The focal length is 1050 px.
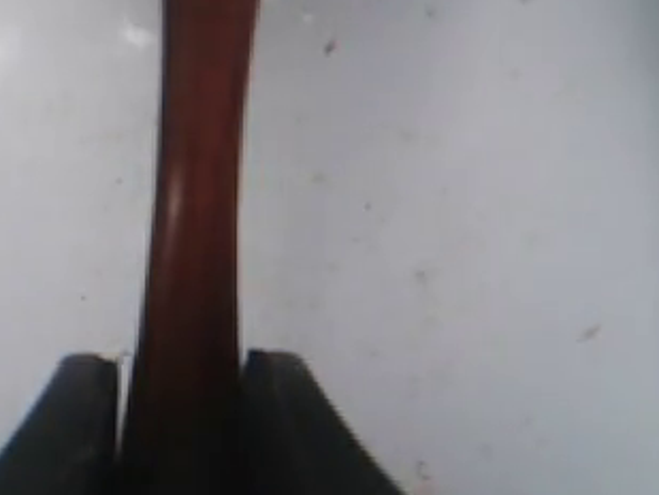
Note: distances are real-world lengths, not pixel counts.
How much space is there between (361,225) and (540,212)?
3.6cm

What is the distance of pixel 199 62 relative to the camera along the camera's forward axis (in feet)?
0.305

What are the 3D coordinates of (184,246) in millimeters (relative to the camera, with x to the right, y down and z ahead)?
(-14, 0, 98)

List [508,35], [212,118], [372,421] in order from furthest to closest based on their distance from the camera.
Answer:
[372,421] → [508,35] → [212,118]

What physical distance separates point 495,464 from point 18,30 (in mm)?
148

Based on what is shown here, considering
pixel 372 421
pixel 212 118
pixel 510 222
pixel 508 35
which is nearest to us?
pixel 212 118

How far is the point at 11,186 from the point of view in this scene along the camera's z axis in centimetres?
20.4

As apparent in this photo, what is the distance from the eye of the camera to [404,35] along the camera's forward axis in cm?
19.8

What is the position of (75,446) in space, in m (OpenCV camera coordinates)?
(-0.022, 0.018, 0.093)

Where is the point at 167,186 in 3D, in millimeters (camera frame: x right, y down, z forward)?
(-15, -6, 98)

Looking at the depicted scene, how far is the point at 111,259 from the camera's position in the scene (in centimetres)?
21.5

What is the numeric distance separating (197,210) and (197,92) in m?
0.011

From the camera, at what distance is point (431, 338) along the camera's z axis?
236 mm

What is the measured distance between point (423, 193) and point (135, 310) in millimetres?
65

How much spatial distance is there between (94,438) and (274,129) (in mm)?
118

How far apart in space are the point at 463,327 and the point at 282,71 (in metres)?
0.073

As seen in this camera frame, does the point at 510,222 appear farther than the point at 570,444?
No

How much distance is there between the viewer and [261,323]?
228mm

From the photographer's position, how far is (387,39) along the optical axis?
0.198m

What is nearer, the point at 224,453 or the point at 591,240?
the point at 224,453

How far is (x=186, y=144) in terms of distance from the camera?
95 mm

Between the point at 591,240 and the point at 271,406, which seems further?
the point at 591,240

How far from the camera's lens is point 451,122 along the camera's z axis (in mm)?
209
